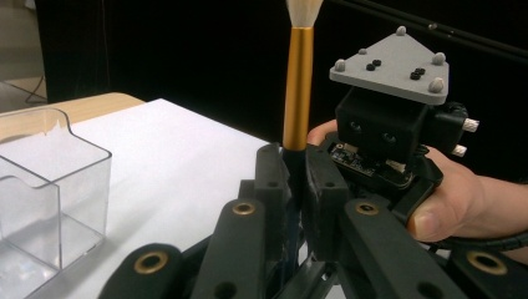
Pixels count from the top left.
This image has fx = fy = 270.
Please estimate the real-world length of the gold ferrule, taking its longest visible dimension. Tell me briefly. Best guess, 3.9 centimetres.
